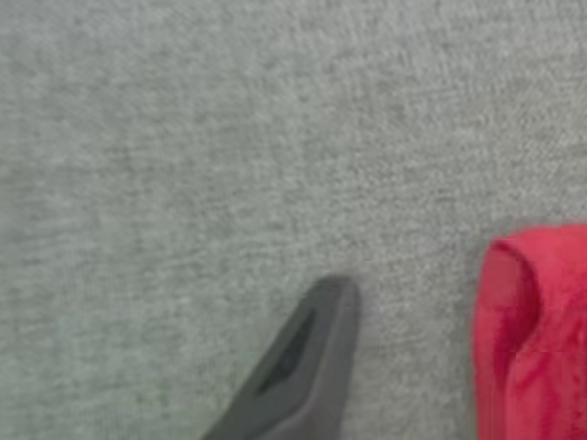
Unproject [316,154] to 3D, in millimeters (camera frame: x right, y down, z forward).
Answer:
(3, -9, 103)

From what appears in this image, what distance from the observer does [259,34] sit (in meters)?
0.109

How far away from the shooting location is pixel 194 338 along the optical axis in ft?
0.331

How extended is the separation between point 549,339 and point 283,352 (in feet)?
0.117

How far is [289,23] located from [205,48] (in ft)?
0.041

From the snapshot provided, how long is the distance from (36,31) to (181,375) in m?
0.054

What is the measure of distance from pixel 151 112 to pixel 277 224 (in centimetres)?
2.4

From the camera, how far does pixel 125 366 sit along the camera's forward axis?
4.01 inches

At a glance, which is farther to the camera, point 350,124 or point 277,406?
point 350,124

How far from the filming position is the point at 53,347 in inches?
4.11

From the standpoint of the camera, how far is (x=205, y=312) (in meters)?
0.101

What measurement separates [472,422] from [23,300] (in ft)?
0.204

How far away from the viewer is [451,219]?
0.098 meters

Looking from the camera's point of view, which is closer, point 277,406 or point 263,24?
point 277,406

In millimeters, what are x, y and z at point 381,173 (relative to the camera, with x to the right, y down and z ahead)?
(12, -7, 101)

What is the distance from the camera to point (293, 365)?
89mm

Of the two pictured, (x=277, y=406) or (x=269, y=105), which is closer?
(x=277, y=406)

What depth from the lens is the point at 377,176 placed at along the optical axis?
10.1cm

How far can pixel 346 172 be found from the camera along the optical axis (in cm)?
10.2

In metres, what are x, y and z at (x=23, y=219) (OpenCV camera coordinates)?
(-0.035, 0.000, 0.109)

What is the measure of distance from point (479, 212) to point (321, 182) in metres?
0.023
